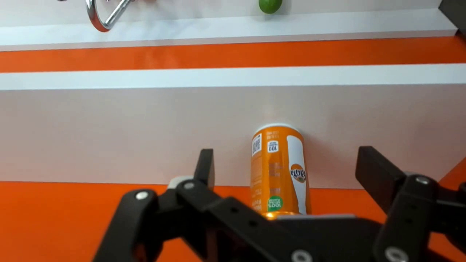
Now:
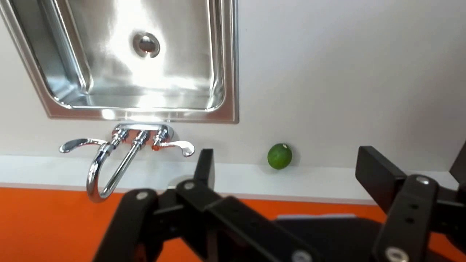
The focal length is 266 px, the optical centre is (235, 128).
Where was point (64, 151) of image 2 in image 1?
[61, 0]
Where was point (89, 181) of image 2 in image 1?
[88, 6]
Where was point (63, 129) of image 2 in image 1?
out of view
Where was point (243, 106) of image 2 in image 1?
out of view
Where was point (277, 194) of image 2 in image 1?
[268, 35]
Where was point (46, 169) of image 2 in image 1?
[50, 33]
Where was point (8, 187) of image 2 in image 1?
[19, 50]
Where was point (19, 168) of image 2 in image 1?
[25, 34]
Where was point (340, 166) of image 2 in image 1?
[331, 10]
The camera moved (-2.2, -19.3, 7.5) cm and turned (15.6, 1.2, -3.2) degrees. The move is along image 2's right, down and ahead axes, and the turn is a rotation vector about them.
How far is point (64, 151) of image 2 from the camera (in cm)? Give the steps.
Same point in image 1: (61, 0)
Lens distortion: small
Without the rotation = (61, 0) rotated by (-15.6, -1.2, 3.2) degrees = (74, 71)
Parallax in y = 71 - 151 = -80 px
Pixels from centre = 71 - 128 = -57 px
Depth = (focal length * move down - pixels from centre * move ahead) / parallax = (266 * (-19.3) - (-57) * 7.5) / (-80) = (-5133.8 - (-427.5)) / (-80) = -4706.3 / (-80) = 58.8 cm
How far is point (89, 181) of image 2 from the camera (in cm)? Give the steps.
Same point in image 1: (88, 6)
Lens distortion: small
Without the rotation = (88, 6) rotated by (-15.6, -1.2, 3.2) degrees = (98, 77)
Parallax in y = 77 - 181 = -104 px
Pixels from centre = 77 - 128 = -51 px
Depth = (focal length * move down - pixels from centre * move ahead) / parallax = (266 * (-19.3) - (-51) * 7.5) / (-104) = (-5133.8 - (-382.5)) / (-104) = -4751.3 / (-104) = 45.7 cm
